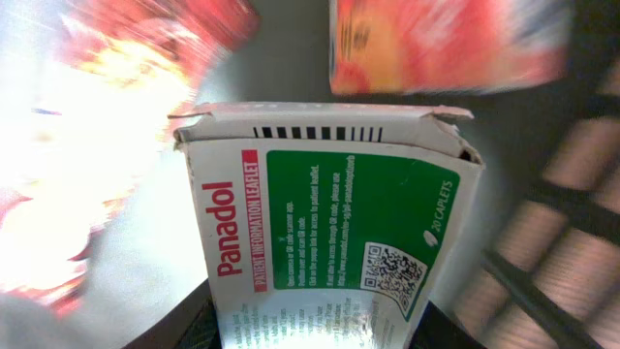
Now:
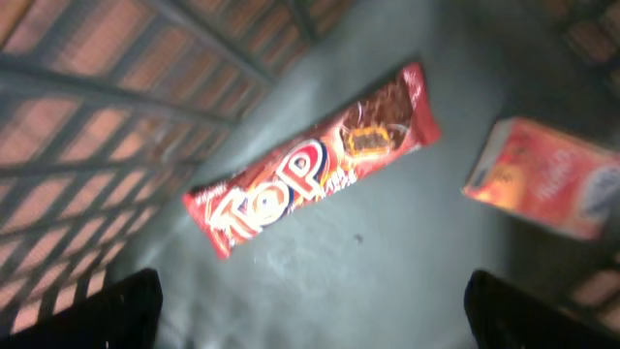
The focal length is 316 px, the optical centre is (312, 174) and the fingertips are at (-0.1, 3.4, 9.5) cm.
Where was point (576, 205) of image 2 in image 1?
[499, 29]
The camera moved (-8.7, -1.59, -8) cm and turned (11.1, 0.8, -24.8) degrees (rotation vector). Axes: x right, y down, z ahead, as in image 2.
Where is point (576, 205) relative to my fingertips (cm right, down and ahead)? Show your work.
Match in image 1: (499, 29)
Lens distortion: small
With the camera's turn undone = (499, 29) rotated by (-11.1, -0.8, 24.8) degrees = (514, 181)
Parallax in x = 514 − 576 = -62 px
Pixels from centre = 514 − 312 = 202 px
Depth = (focal length × move right − pixels from centre × move ahead) ÷ parallax = (316 × (-8.7) − 202 × (-8)) ÷ (-62) = (-2749.2 − (-1616)) ÷ (-62) = -1133.2 ÷ (-62) = 18.3 cm
Right of the camera ≈ 15.6 cm
Down from the camera ≈ 1.8 cm
From the fingertips = (right, down, depth) − fingertips = (15.6, 1.8, 18.3) − (-0.1, 3.4, 9.5) = (15.7, -1.6, 8.8) cm
Between the fingers? no
